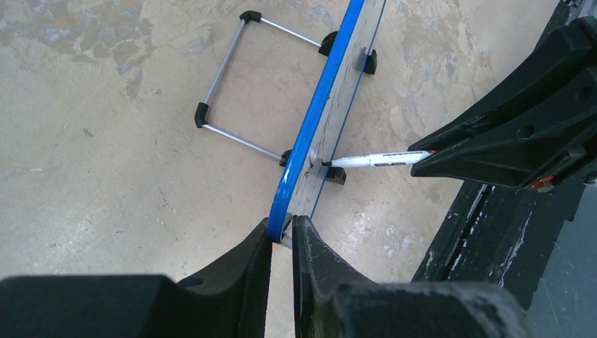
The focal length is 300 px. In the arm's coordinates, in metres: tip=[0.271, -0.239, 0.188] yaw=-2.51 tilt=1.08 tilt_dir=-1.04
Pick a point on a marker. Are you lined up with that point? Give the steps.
Marker: at (407, 158)
Spot straight below the gripper: (286, 221)
Gap right in the picture ≈ 0.099 m
Gap up in the picture ≈ 0.053 m
Picture right, in the arm's axes = (cos(yaw), sin(yaw)) = (cos(-2.51), sin(-2.51)) = (-0.807, -0.590)
Picture up, in the arm's axes = (-sin(yaw), cos(yaw)) = (0.590, -0.807)
Move = gap right × picture right + gap up × picture up = 0.099 × (-0.807, -0.590) + 0.053 × (0.590, -0.807) = (-0.049, -0.101) m
New position = tip + move = (0.271, -0.239) + (-0.049, -0.101) = (0.222, -0.340) m
Distance to move = √((-0.049)² + (-0.101)²) = 0.112 m
Lined up (within 0.02 m)? 0.112 ≥ 0.02, so no
